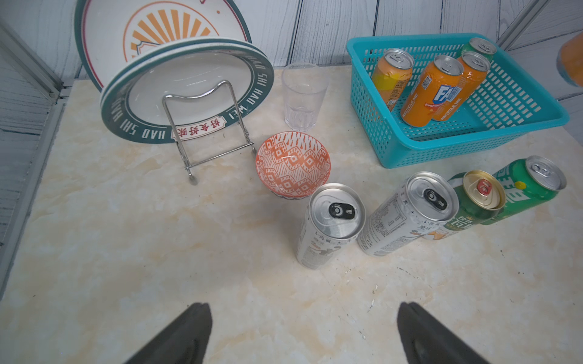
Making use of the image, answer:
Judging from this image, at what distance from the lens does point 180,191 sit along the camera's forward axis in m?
0.33

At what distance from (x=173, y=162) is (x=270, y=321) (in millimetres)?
284

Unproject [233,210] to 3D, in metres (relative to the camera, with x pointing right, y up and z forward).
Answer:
(-0.104, -0.027, 0.323)

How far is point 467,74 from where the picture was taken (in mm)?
368

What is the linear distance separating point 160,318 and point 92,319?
0.254 ft

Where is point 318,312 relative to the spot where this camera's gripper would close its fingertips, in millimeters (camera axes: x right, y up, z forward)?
(26, -99, 178)

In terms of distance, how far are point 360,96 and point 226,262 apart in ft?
1.20

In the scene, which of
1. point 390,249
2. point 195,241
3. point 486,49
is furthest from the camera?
point 486,49

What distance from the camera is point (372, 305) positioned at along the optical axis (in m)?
0.28

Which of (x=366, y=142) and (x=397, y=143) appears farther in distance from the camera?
(x=366, y=142)

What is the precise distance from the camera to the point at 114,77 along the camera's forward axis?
6.51 inches

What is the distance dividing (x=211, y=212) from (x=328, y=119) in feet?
0.95

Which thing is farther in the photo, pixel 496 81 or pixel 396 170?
pixel 496 81

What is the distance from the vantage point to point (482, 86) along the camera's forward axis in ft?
1.49

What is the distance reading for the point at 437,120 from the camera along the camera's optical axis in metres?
0.45

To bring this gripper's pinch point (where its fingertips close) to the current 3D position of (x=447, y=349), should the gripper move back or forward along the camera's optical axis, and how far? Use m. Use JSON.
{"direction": "back", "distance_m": 0.032}

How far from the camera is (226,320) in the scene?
0.26 meters

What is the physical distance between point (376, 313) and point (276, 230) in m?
0.18

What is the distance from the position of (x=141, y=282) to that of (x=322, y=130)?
0.38 meters

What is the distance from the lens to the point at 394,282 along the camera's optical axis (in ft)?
0.99

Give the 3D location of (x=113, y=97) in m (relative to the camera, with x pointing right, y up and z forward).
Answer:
(-0.161, 0.077, 0.177)

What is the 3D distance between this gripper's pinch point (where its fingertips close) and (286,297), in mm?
200

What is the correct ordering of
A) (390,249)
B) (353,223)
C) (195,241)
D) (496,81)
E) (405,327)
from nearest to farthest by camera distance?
1. (405,327)
2. (353,223)
3. (390,249)
4. (195,241)
5. (496,81)

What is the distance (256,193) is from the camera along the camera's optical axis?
1.116 feet

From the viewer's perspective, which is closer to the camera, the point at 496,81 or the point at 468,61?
the point at 468,61

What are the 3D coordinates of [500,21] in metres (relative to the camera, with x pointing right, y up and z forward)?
(0.552, 0.443, 0.559)

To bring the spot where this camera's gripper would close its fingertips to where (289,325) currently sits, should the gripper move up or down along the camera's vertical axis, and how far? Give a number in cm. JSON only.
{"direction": "down", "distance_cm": 11.0}
